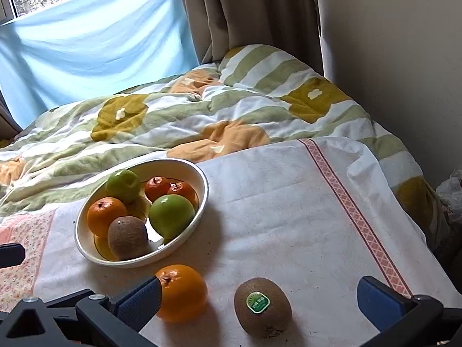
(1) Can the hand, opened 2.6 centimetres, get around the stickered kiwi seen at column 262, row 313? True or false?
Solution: False.
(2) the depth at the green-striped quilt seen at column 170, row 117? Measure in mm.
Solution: That's 930 millimetres.
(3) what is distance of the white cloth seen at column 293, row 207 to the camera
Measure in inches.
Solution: Approximately 15.6 inches.
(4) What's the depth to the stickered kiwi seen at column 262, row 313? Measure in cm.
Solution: Roughly 25.9 centimetres.
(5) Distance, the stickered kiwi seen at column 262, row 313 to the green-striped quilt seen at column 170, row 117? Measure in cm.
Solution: About 82.0 centimetres apart.
